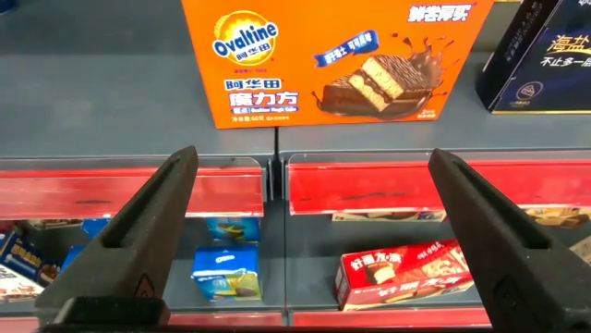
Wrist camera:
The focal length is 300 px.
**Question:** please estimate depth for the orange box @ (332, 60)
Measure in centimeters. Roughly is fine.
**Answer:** 20cm.

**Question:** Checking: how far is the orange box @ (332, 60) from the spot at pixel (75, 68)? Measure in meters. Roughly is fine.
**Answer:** 0.26m.

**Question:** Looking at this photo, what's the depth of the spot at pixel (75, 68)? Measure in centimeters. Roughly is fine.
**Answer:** 30cm.

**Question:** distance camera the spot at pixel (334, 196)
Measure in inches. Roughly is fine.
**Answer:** 9in.

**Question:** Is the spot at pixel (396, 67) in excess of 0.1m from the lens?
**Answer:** Yes.

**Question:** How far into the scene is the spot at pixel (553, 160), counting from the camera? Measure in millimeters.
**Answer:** 220mm.

